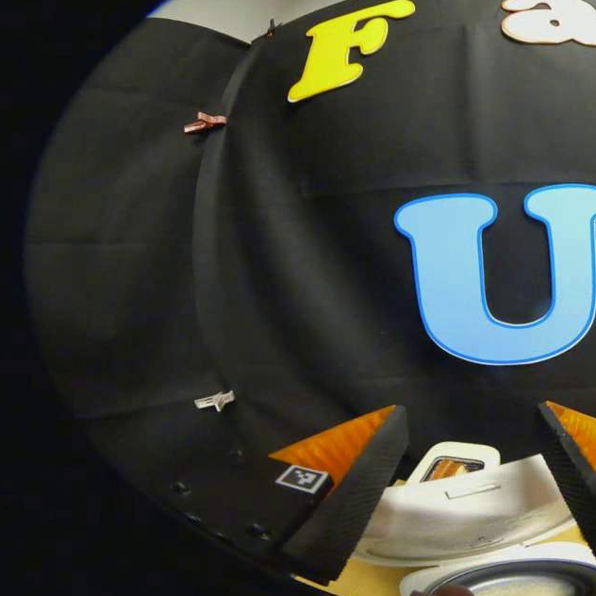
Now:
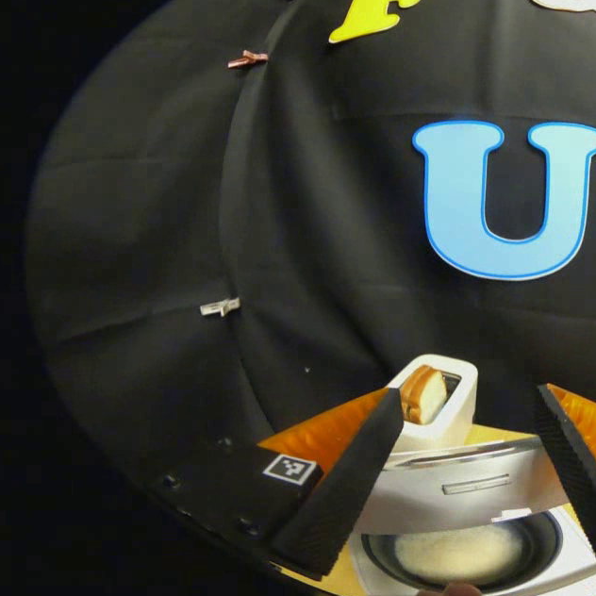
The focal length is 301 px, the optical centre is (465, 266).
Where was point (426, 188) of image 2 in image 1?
[417, 276]
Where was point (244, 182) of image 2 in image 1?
[218, 267]
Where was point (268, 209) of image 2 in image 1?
[247, 298]
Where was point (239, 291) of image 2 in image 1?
[231, 385]
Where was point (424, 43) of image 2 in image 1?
[395, 100]
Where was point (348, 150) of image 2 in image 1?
[323, 232]
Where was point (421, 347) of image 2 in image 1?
[433, 435]
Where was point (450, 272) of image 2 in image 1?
[455, 362]
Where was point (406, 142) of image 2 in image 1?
[388, 224]
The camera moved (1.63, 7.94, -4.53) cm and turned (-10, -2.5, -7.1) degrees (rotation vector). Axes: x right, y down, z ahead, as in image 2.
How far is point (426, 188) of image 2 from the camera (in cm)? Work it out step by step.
Match in image 1: (417, 276)
Lens distortion: too large to triangulate
Estimated depth ≈ 51.2 cm
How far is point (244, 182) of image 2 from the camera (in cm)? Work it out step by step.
Match in image 1: (218, 267)
Lens distortion: too large to triangulate
Estimated depth ≈ 56.4 cm
